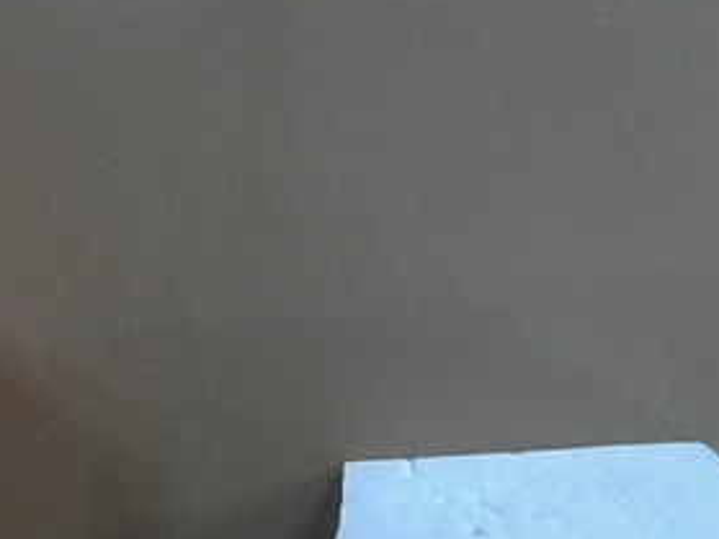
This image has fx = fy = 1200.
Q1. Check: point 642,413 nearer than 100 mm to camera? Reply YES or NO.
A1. NO.

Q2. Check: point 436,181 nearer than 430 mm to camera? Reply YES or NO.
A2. YES.

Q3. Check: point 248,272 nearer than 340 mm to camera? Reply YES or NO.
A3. YES.

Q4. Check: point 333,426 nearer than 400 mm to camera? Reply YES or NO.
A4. YES.

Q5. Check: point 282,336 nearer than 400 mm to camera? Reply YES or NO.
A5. YES.

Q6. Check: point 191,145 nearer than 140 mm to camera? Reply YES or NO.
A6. NO.

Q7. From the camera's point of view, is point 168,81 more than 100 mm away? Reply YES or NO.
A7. YES.

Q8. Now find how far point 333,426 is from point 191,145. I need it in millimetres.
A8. 52

